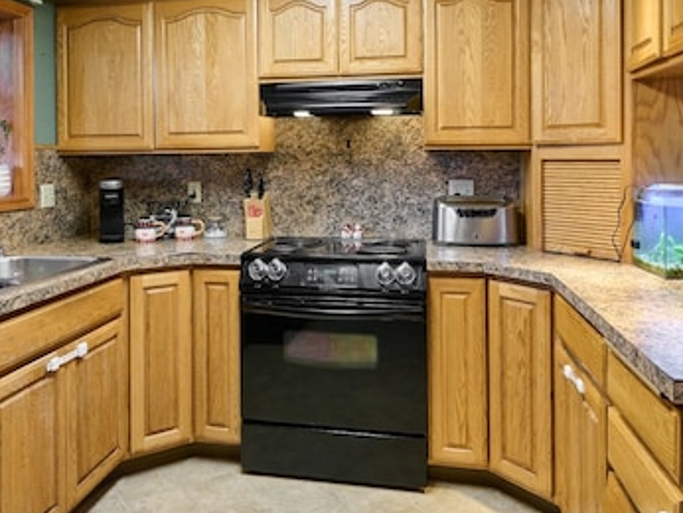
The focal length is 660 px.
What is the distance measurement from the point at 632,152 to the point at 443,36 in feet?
2.95

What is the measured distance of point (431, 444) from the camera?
2742mm

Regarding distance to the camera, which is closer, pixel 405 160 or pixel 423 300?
pixel 423 300

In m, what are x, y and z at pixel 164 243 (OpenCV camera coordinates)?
(-0.84, -0.06, 3.06)

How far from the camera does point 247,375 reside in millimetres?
2754

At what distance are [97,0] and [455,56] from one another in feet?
5.57

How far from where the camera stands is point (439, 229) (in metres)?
3.07

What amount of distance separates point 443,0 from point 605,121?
839 millimetres

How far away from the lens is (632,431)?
5.17 ft

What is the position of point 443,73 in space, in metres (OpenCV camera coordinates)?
(0.43, -0.80, 2.91)

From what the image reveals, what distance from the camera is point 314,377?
2720 millimetres

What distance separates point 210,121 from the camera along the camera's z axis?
302cm

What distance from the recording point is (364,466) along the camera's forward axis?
2.72 meters

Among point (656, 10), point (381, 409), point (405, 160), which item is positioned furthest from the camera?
point (405, 160)

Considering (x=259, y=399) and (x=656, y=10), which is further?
(x=259, y=399)

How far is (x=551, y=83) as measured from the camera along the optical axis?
278 cm

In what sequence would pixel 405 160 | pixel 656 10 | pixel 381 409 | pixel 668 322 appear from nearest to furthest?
pixel 668 322, pixel 656 10, pixel 381 409, pixel 405 160

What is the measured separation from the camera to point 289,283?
2.69 metres

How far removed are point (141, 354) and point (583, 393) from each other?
1.63m

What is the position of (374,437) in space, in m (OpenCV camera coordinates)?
(0.12, 0.71, 2.71)

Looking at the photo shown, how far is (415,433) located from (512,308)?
0.62 meters

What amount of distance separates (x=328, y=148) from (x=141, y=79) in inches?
38.5

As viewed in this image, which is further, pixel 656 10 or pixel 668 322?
pixel 656 10
